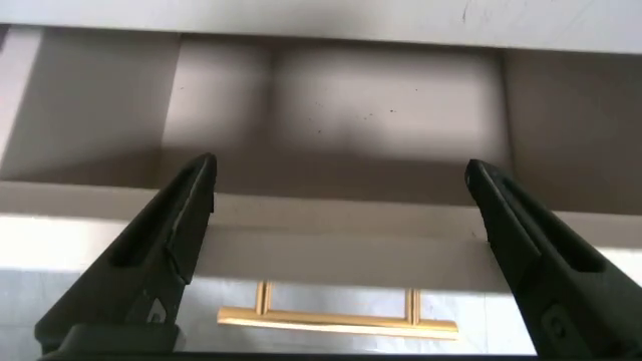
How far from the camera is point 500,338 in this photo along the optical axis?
22.87 inches

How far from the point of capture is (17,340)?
58.2cm

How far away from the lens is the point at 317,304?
61.1 cm

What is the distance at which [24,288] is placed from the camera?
1.977 ft

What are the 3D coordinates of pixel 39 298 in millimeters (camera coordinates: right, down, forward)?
(-513, 222, 598)

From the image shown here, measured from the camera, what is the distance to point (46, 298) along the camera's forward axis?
23.56 inches

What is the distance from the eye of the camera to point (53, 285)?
1.975 ft

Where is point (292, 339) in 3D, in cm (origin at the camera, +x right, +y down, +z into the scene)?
(-4.9, 29.5, 59.5)

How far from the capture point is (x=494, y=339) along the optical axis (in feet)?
1.905

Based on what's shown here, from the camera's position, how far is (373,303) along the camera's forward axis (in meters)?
0.624

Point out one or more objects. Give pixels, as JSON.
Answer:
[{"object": "gold handle", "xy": [336, 320]}]
